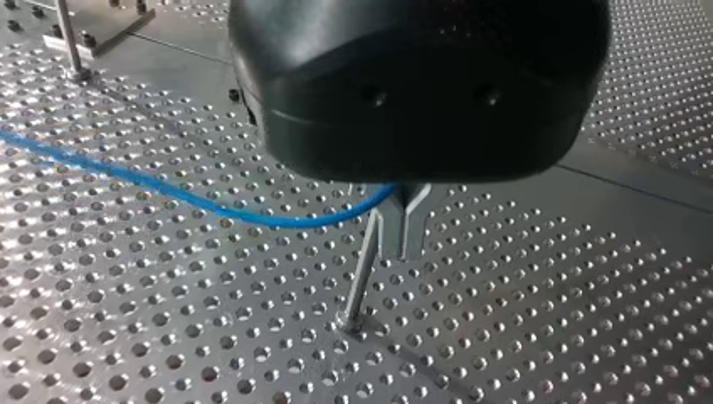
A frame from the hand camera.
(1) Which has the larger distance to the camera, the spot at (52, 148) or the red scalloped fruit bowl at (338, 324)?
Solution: This photo doesn't show any red scalloped fruit bowl.
(2) i need the depth for the thin post at (362, 275)
[centimeters]
Solution: 27.4 cm
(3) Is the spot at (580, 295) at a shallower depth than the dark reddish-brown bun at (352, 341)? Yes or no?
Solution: I don't see a dark reddish-brown bun.
